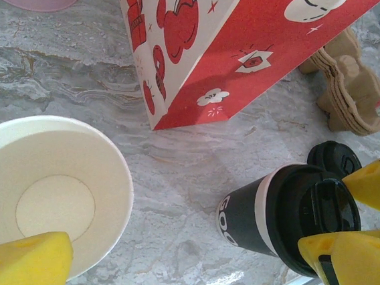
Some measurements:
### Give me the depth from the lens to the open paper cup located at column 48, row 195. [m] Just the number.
0.228

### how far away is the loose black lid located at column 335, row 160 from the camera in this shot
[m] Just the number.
0.357

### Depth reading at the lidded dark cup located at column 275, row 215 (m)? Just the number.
0.195

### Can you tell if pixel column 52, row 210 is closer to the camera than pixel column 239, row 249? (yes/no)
Yes

